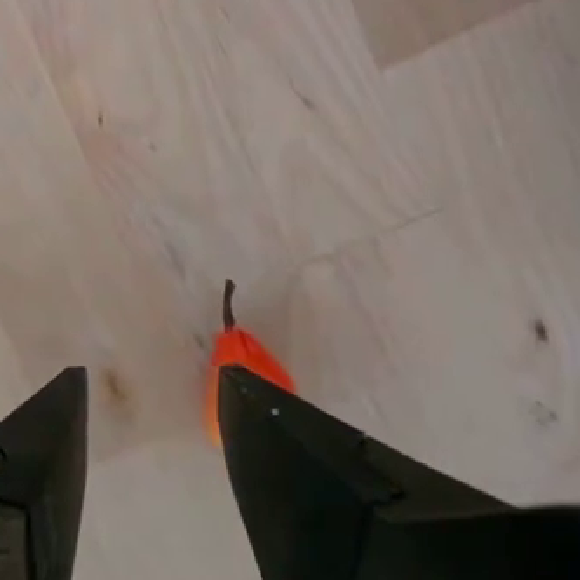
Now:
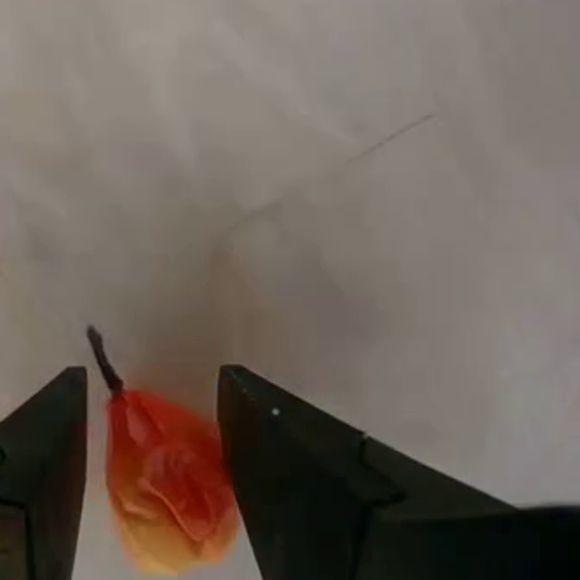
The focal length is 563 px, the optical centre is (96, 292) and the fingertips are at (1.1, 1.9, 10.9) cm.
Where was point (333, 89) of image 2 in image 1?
[379, 185]
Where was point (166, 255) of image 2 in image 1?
[260, 276]
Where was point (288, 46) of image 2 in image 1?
[354, 155]
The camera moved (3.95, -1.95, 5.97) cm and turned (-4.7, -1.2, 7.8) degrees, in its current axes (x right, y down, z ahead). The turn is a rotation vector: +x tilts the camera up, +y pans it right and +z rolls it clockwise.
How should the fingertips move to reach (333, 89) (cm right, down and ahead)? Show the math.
In image 1: (379, 185)
Lens distortion: small
Corrected for the turn = (379, 185) rotated by (4.7, 1.2, -7.8) degrees = (379, 95)
Disparity in x = 379 - 333 = 46 px
Pixels from centre = 379 - 96 = 283 px
Depth = (focal length * move right - pixels from centre * move ahead) / disparity = (563 * 3.95 - 283 * 5.97) / 46 = (2223.85 - 1689.51) / 46 = 534.34 / 46 = 11.6 cm
Right of the camera = (x - centre x) * depth / focal length = (333 - 96) * 11.6 / 563 = 4.9 cm
Down from the camera = (y - centre y) * depth / focal length = (89 - 292) * 11.6 / 563 = -4.2 cm
From the fingertips = (right, down, depth) - fingertips = (4.9, -4.2, 11.6) - (1.1, 1.9, 10.9) = (3.8, -6.1, 0.7) cm
Between the fingers? no
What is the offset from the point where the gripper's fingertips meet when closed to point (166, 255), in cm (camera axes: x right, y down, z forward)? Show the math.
In image 1: (260, 276)
Lens distortion: small
Corrected for the turn = (260, 276) rotated by (4.7, 1.2, -7.8) degrees = (267, 206)
Disparity in x = 267 - 166 = 101 px
Pixels from centre = 267 - 96 = 171 px
Depth = (focal length * move right - pixels from centre * move ahead) / disparity = (563 * 3.95 - 171 * 5.97) / 101 = (2223.85 - 1020.87) / 101 = 1202.98 / 101 = 11.9 cm
Right of the camera = (x - centre x) * depth / focal length = (166 - 96) * 11.9 / 563 = 1.5 cm
Down from the camera = (y - centre y) * depth / focal length = (255 - 292) * 11.9 / 563 = -0.8 cm
From the fingertips = (right, down, depth) - fingertips = (1.5, -0.8, 11.9) - (1.1, 1.9, 10.9) = (0.4, -2.7, 1.0) cm
Between the fingers? no
